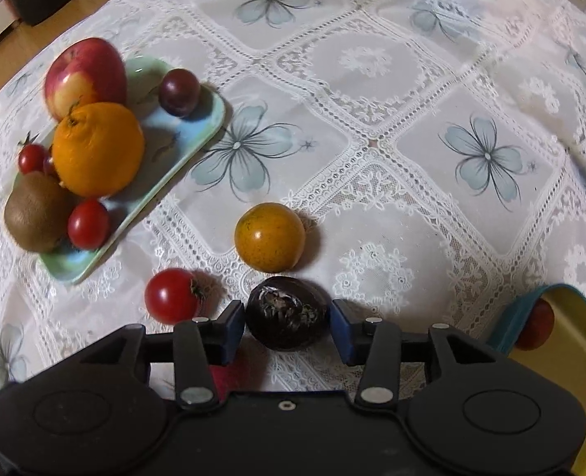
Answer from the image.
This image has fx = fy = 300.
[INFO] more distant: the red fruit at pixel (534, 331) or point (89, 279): Point (89, 279)
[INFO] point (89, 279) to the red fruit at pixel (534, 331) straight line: 28.6 cm
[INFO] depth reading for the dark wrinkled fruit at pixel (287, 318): 12.9 cm
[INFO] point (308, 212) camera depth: 18.4 cm
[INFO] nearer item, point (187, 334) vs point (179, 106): Point (187, 334)
